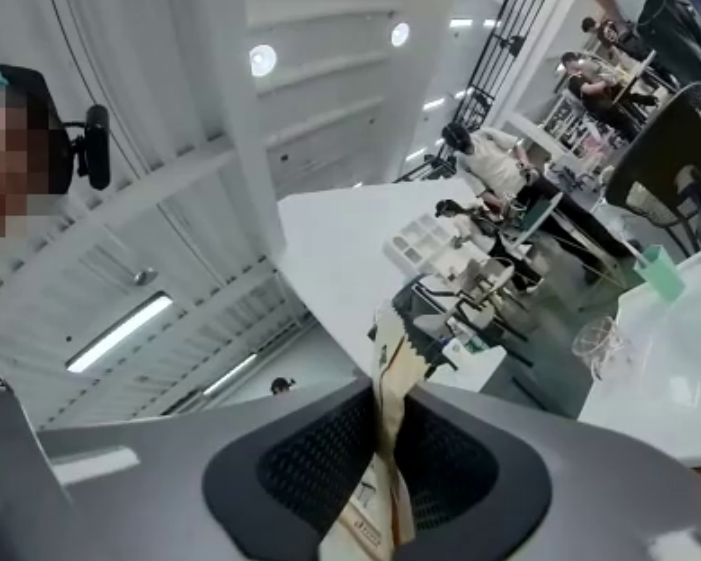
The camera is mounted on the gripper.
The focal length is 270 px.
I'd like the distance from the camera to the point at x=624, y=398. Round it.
It's roughly 29 centimetres from the lens.

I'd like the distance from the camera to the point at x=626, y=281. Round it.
It's roughly 109 centimetres from the lens.

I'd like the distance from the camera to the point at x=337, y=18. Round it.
It's roughly 393 centimetres from the lens.

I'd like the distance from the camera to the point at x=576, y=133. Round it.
It's roughly 371 centimetres from the lens.

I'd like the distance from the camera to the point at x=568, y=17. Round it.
It's roughly 244 centimetres from the lens.

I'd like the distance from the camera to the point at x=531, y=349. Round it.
It's roughly 173 centimetres from the lens.

